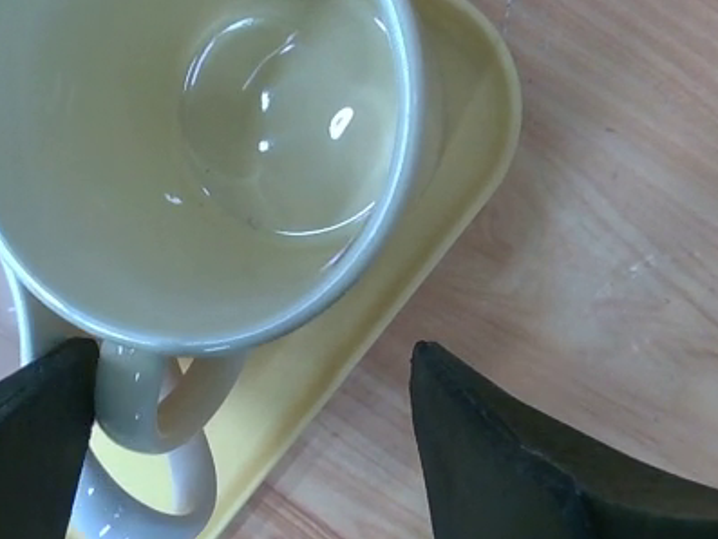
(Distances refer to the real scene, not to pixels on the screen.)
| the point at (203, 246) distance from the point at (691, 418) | 14.3 cm. |
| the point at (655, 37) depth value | 18.6 cm. |
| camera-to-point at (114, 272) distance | 12.3 cm. |
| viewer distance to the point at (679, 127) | 19.0 cm. |
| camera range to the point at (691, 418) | 20.3 cm. |
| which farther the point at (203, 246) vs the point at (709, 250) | The point at (709, 250). |
